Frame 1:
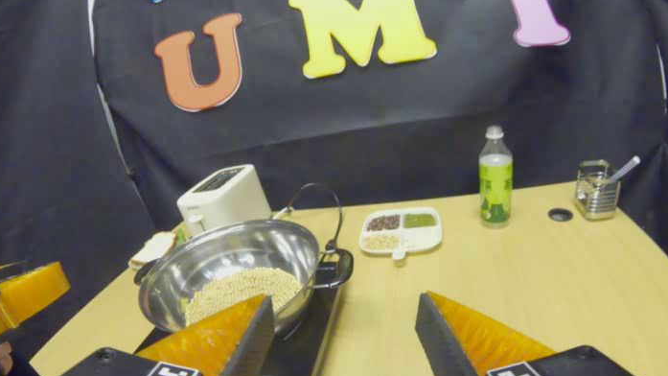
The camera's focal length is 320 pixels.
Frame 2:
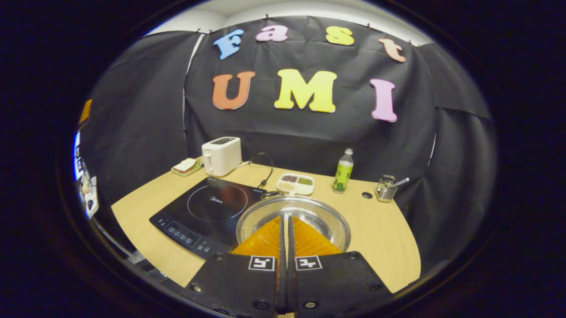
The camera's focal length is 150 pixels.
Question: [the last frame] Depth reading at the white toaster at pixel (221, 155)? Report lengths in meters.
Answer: 0.586 metres

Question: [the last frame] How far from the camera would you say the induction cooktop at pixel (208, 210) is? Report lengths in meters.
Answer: 0.345 metres

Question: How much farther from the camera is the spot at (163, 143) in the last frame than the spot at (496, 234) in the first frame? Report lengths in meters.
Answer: 0.318 metres

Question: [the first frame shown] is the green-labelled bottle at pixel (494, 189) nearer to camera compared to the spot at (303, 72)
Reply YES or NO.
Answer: YES

